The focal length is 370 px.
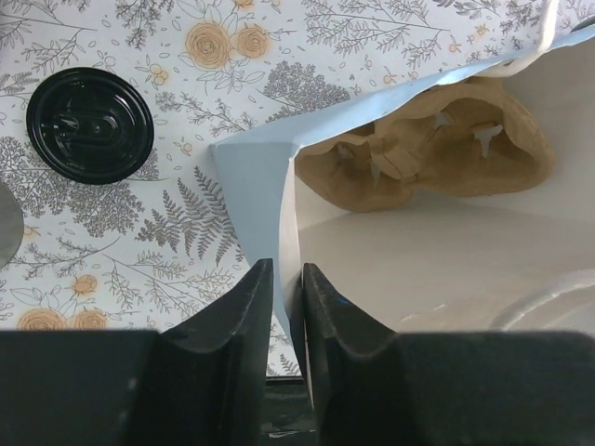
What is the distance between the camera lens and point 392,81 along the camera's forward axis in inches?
15.27

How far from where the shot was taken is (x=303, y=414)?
0.45 m

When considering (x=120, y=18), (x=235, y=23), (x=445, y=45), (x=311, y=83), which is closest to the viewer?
(x=120, y=18)

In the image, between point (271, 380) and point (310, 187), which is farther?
point (271, 380)

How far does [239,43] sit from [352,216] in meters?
0.20

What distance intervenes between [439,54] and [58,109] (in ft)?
1.24

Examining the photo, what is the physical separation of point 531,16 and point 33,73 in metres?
0.52

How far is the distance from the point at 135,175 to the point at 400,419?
34.5cm

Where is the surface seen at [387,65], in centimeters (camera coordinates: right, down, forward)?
(10.2, -17.0, 38.2)

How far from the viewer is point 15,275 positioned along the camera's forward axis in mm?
323

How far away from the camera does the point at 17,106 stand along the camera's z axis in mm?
297

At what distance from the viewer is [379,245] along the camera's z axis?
0.30 m

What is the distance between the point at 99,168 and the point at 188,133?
0.276 feet

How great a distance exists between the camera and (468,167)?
0.28m

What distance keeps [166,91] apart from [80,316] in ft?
0.75

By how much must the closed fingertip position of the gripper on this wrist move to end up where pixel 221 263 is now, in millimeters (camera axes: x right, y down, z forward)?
(-69, 20, 226)

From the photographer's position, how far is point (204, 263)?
0.37 metres

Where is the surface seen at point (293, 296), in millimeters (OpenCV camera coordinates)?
(1, 26, 137)

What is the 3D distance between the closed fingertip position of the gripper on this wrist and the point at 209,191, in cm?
22.7

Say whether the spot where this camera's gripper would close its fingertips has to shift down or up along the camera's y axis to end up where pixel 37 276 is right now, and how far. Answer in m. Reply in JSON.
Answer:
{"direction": "down", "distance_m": 0.027}

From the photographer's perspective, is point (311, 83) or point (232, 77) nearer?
point (232, 77)

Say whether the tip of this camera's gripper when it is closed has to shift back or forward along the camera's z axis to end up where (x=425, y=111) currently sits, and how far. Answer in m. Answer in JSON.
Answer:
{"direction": "forward", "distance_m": 0.097}

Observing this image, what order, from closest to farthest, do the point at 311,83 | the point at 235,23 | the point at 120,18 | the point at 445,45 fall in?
1. the point at 120,18
2. the point at 235,23
3. the point at 311,83
4. the point at 445,45

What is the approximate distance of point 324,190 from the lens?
1.245 feet

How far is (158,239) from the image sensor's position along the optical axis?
1.156 feet

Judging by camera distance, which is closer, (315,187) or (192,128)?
(192,128)

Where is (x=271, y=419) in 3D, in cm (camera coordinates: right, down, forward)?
(-2.3, 23.2, 43.5)
